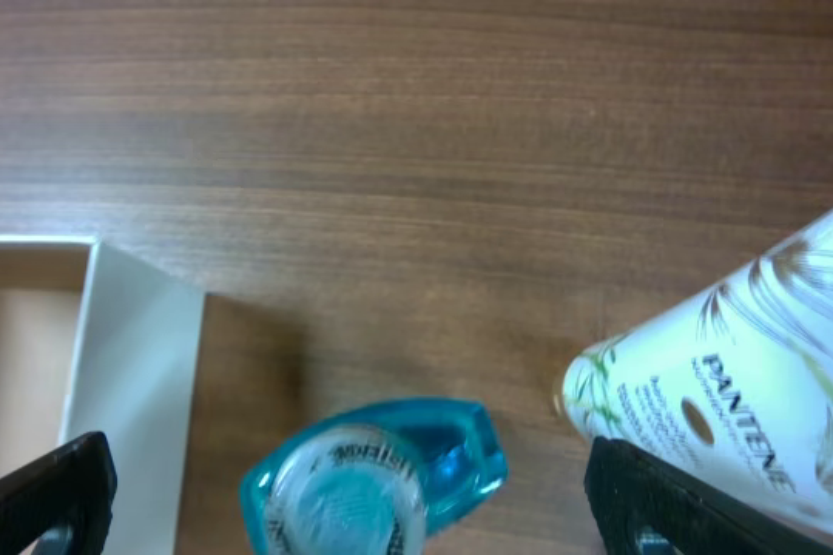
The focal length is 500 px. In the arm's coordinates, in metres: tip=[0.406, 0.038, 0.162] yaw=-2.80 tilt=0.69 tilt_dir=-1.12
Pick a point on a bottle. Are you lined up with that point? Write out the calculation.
Bottle: pixel (383, 472)
Where the gripper would land, going straight down: (361, 459)
Gap right in the image ≈ 0.005 m
Gap up in the image ≈ -0.002 m
Image right, in the arm's axes = (cos(yaw), sin(yaw)) = (cos(-2.80), sin(-2.80)) = (-0.942, -0.335)
Image up, in the arm's axes = (-sin(yaw), cos(yaw)) = (0.335, -0.942)
Move = gap right × image right + gap up × image up = 0.005 × (-0.942, -0.335) + (-0.002) × (0.335, -0.942) = (-0.005, 0.000) m
Goal = tip + move = (0.406, 0.038) + (-0.005, 0.000) = (0.401, 0.038) m
Distance to move = √((-0.005)² + 0.000²) = 0.005 m
Lined up (within 0.02 m)? 0.005 < 0.02, so yes
